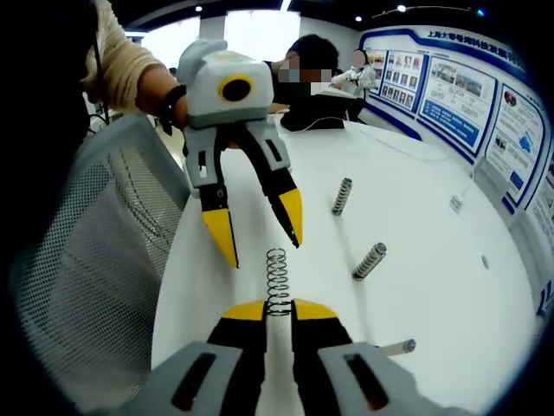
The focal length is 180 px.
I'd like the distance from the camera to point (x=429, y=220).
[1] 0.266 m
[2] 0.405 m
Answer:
[1] 0.266 m
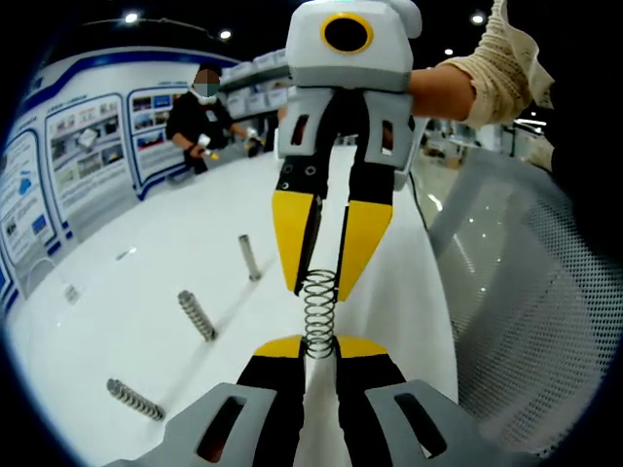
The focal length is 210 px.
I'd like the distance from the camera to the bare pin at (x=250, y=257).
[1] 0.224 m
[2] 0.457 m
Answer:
[1] 0.224 m
